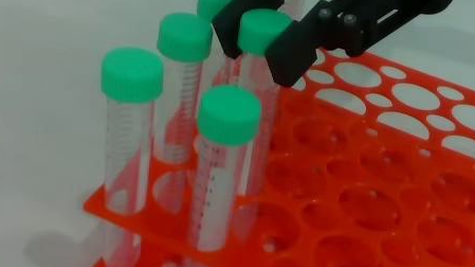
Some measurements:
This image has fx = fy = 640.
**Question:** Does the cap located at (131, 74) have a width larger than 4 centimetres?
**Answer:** No

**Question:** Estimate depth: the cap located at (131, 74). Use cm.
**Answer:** 21.4 centimetres

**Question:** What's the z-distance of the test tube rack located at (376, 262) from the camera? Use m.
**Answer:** 0.261 metres

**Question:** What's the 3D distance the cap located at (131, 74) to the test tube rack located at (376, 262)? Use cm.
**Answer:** 12.3 centimetres

